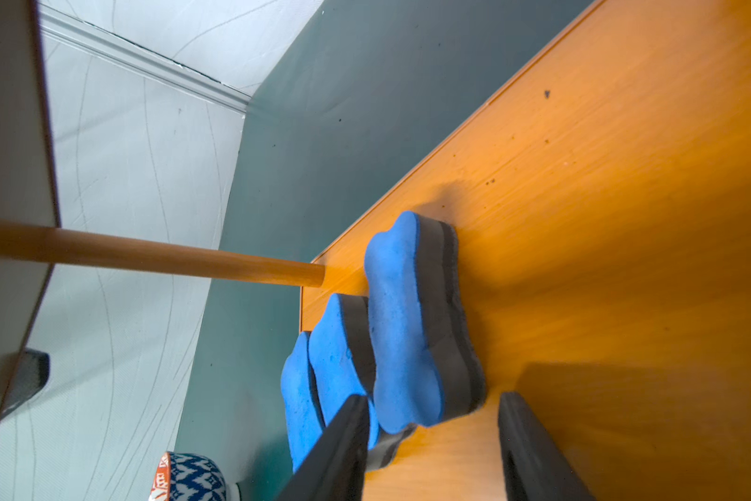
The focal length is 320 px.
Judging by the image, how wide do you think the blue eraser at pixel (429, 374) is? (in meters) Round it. 0.04
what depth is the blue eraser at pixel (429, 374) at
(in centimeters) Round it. 10
